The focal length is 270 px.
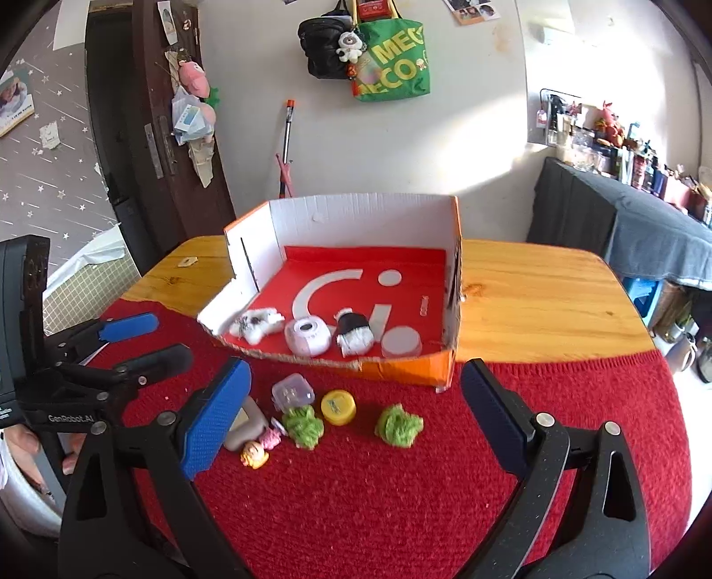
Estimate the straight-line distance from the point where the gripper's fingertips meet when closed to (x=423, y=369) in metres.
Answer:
0.109

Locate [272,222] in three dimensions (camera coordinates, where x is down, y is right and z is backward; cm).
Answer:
(-11.0, -13.6, -41.8)

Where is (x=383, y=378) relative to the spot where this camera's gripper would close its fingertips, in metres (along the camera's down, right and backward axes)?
(0.045, 0.023, -0.116)

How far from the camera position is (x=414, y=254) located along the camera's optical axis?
1.312 feet

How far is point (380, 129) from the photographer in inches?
44.74

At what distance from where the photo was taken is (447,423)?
213 mm

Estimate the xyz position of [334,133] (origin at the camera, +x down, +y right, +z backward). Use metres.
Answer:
(-0.780, -0.112, -1.205)

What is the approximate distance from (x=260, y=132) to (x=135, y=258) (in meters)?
0.952

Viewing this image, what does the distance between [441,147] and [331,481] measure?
4.274 ft

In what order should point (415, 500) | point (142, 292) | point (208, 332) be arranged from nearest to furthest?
point (415, 500) < point (208, 332) < point (142, 292)

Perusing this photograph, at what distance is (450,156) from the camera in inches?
44.27

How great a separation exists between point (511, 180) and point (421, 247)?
106.2 centimetres

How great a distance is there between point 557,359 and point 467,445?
0.504 feet

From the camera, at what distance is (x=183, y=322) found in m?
0.365

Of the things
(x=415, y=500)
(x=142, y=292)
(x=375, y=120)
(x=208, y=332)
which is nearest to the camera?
(x=415, y=500)

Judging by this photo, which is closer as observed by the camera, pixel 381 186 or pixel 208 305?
pixel 208 305

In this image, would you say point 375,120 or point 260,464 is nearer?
point 260,464

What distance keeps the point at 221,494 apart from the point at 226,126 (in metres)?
1.753

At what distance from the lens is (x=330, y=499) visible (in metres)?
0.167

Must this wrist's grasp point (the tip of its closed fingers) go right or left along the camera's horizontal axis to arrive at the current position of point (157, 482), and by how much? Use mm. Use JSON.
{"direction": "left", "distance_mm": 48}

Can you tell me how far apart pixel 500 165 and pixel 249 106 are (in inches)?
53.24

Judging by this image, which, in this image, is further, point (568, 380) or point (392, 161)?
point (392, 161)

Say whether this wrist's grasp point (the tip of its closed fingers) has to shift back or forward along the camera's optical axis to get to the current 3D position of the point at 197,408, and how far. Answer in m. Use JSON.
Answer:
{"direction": "back", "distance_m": 0.059}

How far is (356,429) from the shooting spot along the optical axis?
220 millimetres

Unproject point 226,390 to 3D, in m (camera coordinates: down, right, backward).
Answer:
(0.036, -0.047, -0.086)

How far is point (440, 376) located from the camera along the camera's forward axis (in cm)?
22.6

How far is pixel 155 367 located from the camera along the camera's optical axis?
0.258 ft
